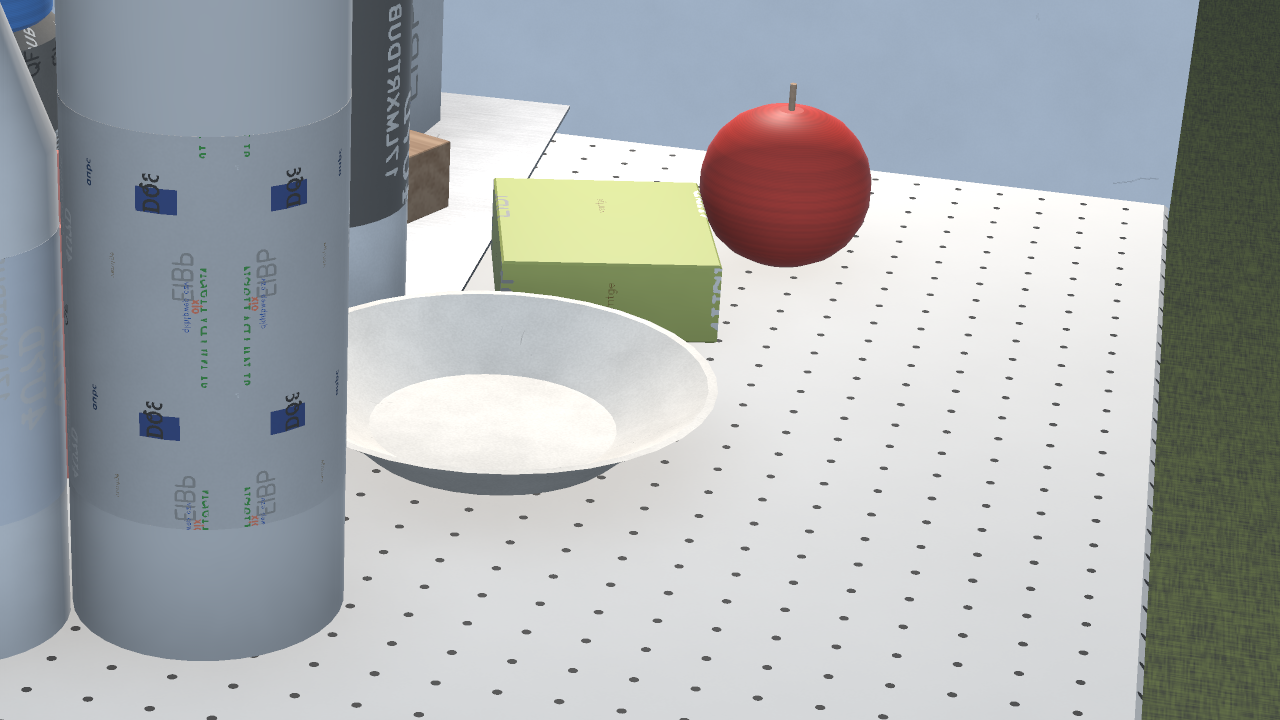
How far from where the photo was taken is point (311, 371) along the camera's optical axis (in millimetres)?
723

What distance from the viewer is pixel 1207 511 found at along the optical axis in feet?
8.825

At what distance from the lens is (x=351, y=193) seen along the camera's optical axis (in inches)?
36.33

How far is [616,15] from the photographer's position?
1.473 metres

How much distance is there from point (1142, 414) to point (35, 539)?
0.386 m

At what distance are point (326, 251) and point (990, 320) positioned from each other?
0.350 m

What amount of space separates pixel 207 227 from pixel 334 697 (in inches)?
5.18

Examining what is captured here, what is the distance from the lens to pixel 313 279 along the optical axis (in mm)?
712

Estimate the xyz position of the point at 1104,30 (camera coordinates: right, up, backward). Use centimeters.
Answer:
(24.2, 17.2, -142.4)

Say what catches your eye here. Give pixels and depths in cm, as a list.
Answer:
- box (611,248): 95.8 cm

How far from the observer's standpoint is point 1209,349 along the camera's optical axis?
10.069 ft

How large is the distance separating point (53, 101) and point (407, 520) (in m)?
0.208

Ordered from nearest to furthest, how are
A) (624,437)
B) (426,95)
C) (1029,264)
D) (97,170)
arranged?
(97,170) < (624,437) < (1029,264) < (426,95)

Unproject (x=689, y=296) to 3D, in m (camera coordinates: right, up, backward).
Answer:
(0.017, 0.022, -0.952)

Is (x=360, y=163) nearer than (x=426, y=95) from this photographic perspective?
Yes

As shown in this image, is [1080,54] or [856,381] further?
[1080,54]

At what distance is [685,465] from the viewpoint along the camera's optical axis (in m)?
0.869

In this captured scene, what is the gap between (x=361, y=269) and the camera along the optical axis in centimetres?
93.7
